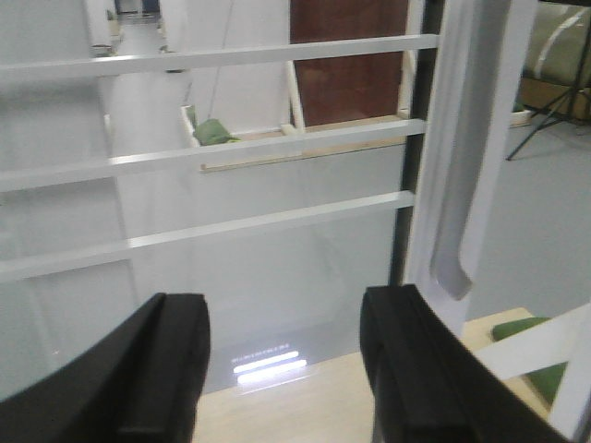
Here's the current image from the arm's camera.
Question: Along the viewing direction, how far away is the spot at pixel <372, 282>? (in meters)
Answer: 0.428 m.

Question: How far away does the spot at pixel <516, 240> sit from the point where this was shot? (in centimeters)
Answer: 172.0 cm.

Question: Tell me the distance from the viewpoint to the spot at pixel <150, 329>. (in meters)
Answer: 0.104 m.

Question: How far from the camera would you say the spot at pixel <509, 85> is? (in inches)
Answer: 13.9 in.

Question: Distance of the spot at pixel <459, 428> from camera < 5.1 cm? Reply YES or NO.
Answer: NO.

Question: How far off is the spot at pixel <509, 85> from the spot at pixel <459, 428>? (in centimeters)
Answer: 33.6 cm.

